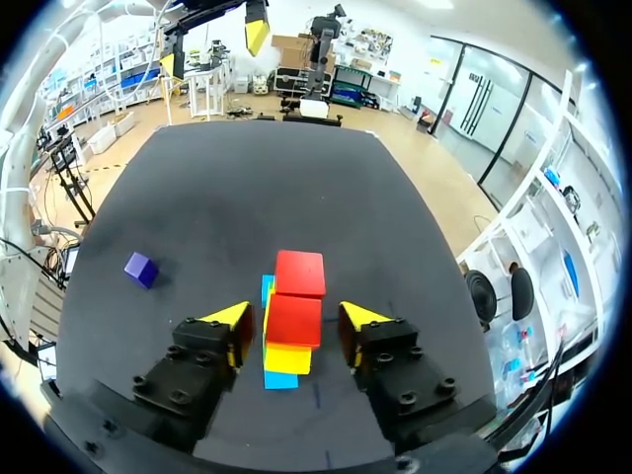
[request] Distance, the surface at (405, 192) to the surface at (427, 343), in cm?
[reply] Somewhere around 30.9 cm.
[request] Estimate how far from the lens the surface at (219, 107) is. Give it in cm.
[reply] Depth: 237.3 cm.
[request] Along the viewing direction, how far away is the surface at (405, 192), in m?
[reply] I'd say 0.407 m.
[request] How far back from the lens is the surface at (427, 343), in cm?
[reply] The depth is 20.8 cm.
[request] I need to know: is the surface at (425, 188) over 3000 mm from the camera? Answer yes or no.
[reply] no
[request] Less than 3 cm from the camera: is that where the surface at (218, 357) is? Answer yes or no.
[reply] no
